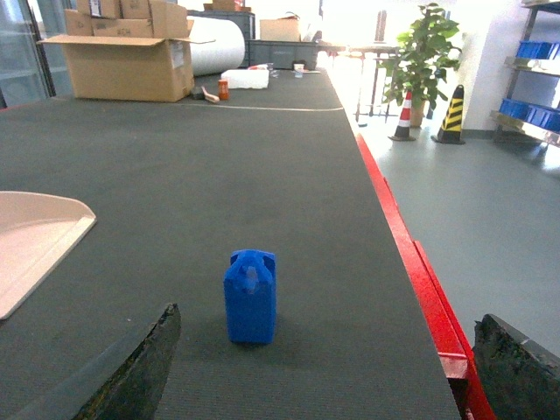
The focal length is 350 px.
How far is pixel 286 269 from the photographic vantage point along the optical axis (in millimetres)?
460

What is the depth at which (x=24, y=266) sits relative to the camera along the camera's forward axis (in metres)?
0.45

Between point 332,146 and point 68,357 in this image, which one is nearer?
point 68,357

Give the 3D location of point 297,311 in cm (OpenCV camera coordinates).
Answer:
(1.1, 10.7, 39.0)

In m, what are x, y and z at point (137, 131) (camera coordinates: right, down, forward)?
(-0.453, -0.254, 1.051)

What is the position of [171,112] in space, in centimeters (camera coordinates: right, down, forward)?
(-43.4, -38.4, 129.6)

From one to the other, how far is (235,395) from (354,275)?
218 millimetres

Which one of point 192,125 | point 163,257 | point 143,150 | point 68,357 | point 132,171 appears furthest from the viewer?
point 192,125

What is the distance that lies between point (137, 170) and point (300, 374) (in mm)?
627

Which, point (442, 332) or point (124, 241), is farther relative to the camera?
point (124, 241)

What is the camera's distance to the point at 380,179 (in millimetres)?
765

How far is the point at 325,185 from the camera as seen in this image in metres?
0.73

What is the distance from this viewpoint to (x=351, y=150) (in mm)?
947

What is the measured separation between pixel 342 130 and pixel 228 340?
89.3cm

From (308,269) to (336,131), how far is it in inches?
28.92

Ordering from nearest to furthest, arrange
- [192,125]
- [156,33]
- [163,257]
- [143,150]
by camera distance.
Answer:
[163,257] → [143,150] → [192,125] → [156,33]

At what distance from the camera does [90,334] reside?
35.4 centimetres

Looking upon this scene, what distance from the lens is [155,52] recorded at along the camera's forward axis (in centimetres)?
137.1

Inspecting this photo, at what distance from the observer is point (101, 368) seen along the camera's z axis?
0.07m

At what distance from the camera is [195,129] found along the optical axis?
1.08m

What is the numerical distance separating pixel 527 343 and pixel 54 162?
951 mm

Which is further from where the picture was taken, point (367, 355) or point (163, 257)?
point (163, 257)

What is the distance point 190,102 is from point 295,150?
74.2 centimetres
